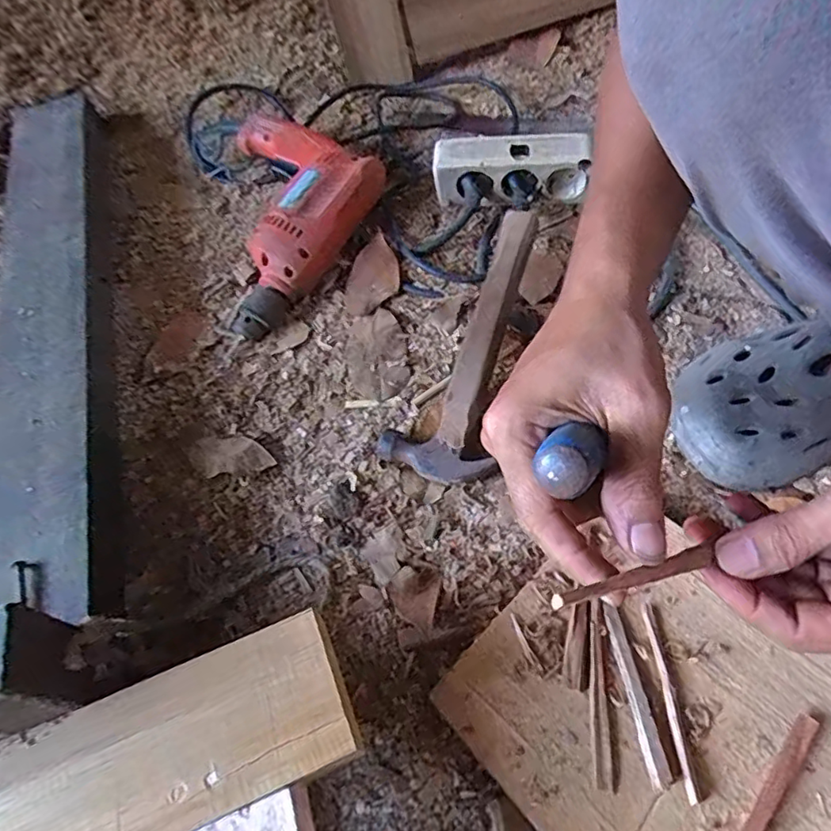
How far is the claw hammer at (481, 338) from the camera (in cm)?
49.2
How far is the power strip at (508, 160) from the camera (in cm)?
58.1
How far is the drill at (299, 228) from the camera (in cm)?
56.7
